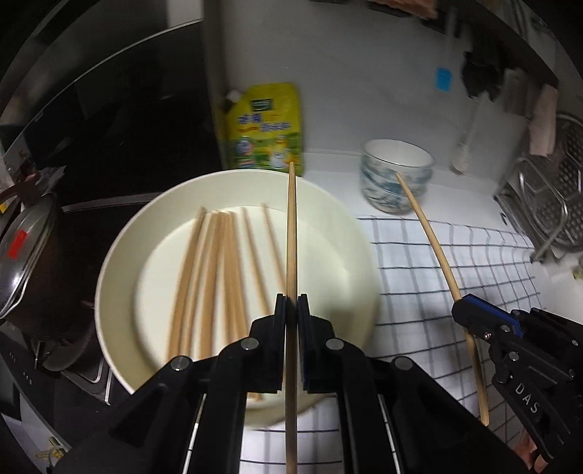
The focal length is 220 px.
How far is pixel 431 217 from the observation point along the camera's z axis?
35.2cm

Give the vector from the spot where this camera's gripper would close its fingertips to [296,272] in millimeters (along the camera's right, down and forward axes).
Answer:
(4, -18, 7)

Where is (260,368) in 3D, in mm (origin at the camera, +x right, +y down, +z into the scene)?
(-11, 45, 71)

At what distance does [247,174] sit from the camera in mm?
283

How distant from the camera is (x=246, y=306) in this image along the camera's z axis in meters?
0.227

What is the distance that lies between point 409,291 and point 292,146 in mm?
298

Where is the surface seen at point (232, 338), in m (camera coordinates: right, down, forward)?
(-0.058, 0.092, 0.201)

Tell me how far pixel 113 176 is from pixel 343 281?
0.468m

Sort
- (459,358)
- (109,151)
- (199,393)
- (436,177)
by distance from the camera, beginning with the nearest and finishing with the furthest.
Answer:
(199,393) → (459,358) → (109,151) → (436,177)

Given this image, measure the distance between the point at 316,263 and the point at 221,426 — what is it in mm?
227

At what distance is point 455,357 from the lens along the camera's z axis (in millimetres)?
199

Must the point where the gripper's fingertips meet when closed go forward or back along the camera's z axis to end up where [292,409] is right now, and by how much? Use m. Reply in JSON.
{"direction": "back", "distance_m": 0.033}

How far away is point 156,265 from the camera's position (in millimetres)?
253

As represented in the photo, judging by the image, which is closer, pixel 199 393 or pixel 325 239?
pixel 199 393

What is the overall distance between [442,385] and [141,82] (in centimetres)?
57.0

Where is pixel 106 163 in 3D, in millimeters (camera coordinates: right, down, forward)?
(-364, -161, 306)

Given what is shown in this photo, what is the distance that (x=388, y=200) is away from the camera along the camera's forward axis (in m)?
0.311

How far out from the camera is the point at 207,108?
256mm

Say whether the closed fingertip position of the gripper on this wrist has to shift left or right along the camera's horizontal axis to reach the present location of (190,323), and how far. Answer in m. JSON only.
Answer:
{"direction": "left", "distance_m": 0.106}

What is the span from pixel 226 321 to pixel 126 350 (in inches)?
4.58

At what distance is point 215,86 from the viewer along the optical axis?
25.4 centimetres

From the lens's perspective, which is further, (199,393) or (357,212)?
(357,212)

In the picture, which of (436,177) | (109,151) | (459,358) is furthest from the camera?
(436,177)

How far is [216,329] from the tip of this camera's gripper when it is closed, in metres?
0.121

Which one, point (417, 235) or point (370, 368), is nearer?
point (370, 368)

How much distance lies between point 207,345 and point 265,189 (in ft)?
0.681

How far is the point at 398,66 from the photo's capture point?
252 millimetres
